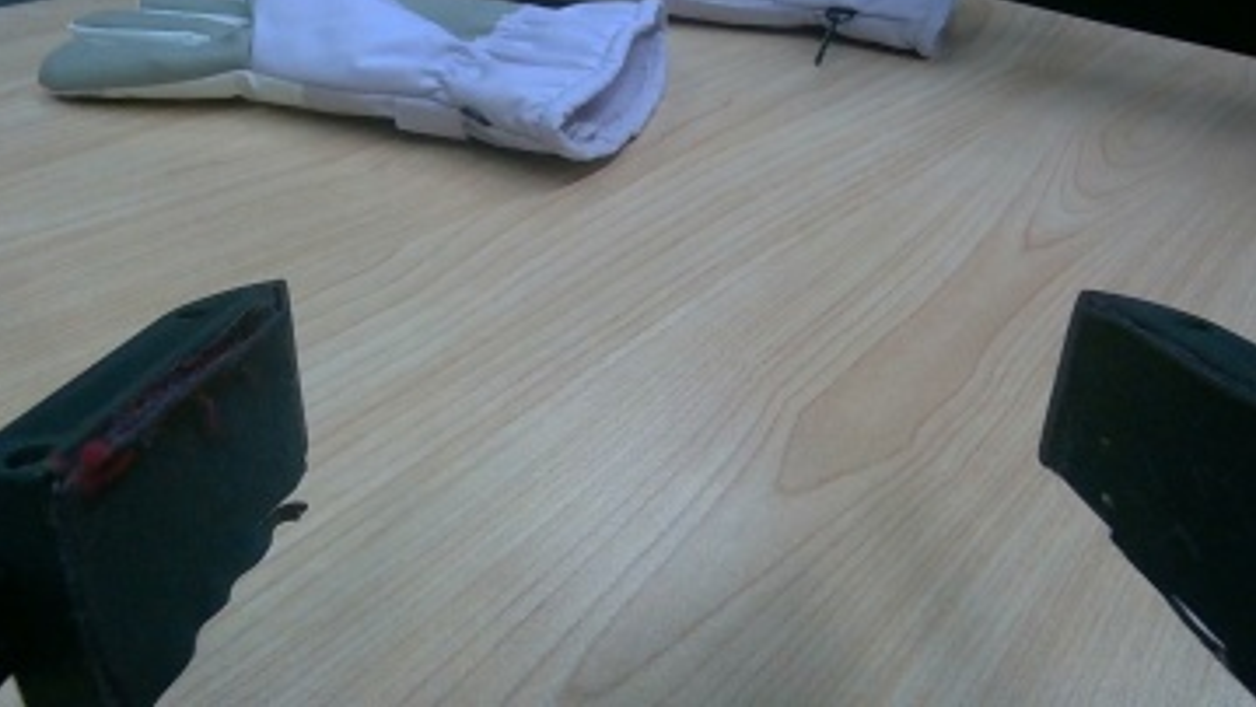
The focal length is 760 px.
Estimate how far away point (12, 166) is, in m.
0.265
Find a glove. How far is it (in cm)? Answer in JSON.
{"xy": [526, 78], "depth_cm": 25.5}
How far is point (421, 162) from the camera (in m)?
0.268
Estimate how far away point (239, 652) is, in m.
0.129
